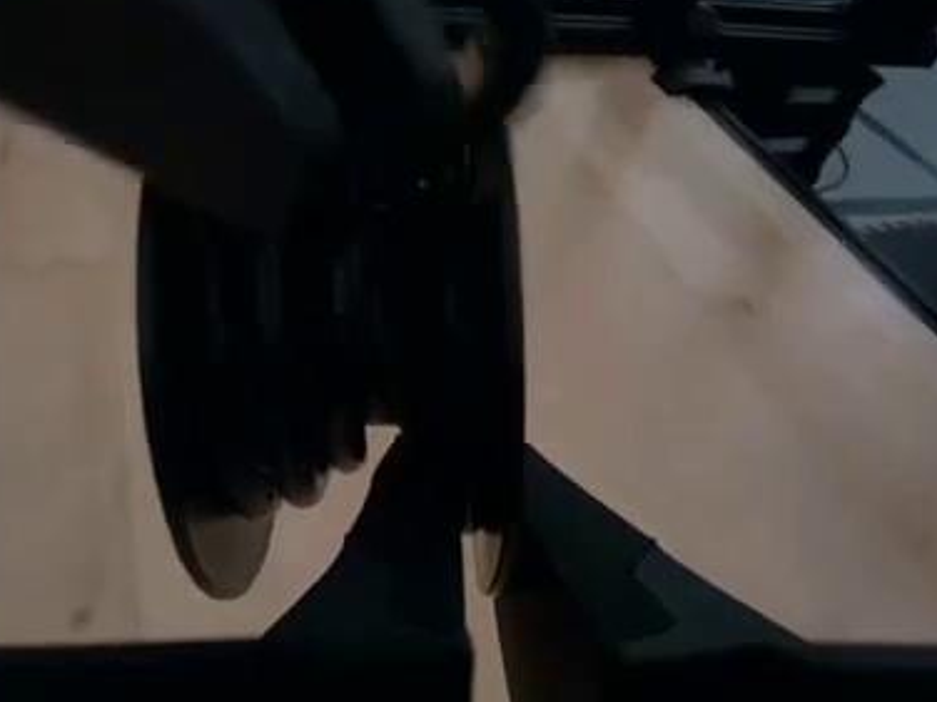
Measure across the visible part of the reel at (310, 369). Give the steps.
True size ~ 4.3 cm
Edge pixels: (142, 378), (521, 359)
Size in pixels = sqrt((521 - 142)**2 + (378 - 359)**2) = 379 px
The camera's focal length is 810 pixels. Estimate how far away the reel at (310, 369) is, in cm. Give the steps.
Depth = focal length * true size / size in pixels = 810 * 4.3 / 379 = 9.2 cm
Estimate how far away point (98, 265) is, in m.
0.32
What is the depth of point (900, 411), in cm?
34.2
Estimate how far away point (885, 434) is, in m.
0.33
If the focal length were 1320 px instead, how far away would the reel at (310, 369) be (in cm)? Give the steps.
Depth = focal length * true size / size in pixels = 1320 * 4.3 / 379 = 15.0 cm
